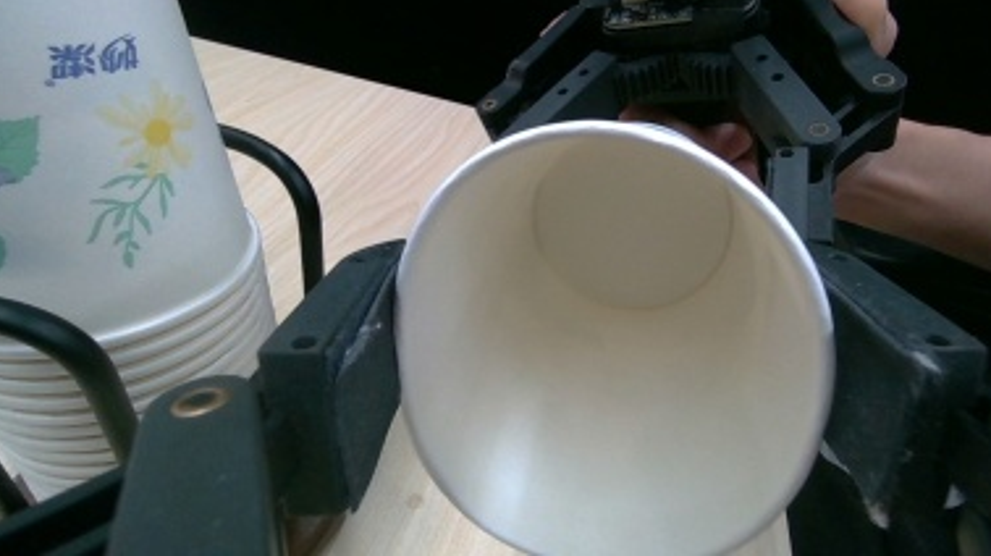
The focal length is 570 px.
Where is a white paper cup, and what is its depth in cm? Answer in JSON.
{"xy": [617, 365], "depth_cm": 12.2}
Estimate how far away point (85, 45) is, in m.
0.101
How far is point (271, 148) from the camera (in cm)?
16.5
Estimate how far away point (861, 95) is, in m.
0.139
